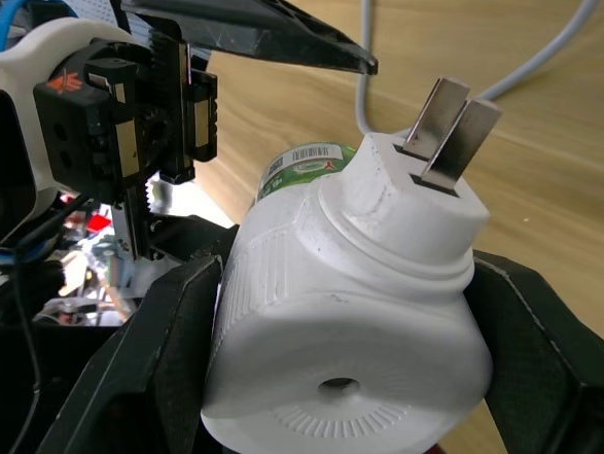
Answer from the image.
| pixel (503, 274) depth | 7 centimeters. |
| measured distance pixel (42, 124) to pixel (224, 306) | 9 centimeters. |
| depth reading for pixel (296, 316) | 7 centimeters. |
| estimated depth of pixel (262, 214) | 9 centimeters. |
